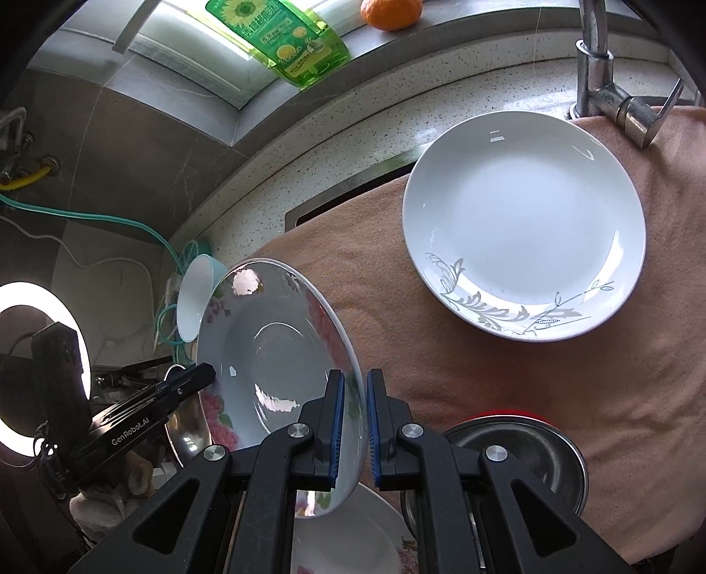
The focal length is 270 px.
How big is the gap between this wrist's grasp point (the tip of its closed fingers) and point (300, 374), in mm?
53

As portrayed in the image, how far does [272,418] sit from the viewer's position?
187 mm

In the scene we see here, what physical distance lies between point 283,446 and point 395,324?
0.492ft

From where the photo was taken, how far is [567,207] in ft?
0.477

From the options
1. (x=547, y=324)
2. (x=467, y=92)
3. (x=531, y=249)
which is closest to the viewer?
(x=547, y=324)

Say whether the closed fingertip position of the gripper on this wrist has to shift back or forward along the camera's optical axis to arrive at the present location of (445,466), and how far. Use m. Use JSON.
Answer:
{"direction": "back", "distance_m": 0.068}

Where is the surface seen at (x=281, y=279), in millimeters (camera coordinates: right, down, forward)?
(-45, -17, 161)

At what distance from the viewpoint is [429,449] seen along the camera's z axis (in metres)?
0.069

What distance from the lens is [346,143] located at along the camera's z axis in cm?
31.8

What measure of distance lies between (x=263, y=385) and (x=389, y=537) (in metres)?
0.163

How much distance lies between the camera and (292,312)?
0.170 metres

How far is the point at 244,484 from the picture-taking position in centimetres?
6.3

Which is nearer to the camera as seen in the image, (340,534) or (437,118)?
(340,534)

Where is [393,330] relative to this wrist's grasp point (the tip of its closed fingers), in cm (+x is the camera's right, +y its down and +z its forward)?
(2.9, -1.9, 8.1)

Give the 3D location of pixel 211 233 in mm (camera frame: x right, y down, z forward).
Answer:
(-287, -147, 478)

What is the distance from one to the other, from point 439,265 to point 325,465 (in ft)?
0.490

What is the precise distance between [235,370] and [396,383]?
0.130 meters

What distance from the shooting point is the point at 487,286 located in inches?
6.74

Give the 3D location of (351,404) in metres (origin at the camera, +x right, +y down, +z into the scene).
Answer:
(-0.002, 0.047, 0.127)

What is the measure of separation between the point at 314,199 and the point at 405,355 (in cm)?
23.3

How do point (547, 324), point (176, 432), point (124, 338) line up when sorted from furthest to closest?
point (124, 338) → point (176, 432) → point (547, 324)

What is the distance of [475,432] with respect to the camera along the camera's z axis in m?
0.122

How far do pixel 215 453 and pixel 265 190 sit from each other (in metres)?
0.417

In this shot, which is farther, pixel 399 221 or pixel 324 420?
pixel 399 221

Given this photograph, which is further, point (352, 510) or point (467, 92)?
point (467, 92)

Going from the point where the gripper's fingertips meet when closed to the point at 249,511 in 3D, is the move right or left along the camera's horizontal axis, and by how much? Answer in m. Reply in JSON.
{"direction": "left", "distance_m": 0.024}

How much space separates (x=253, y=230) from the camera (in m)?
0.392
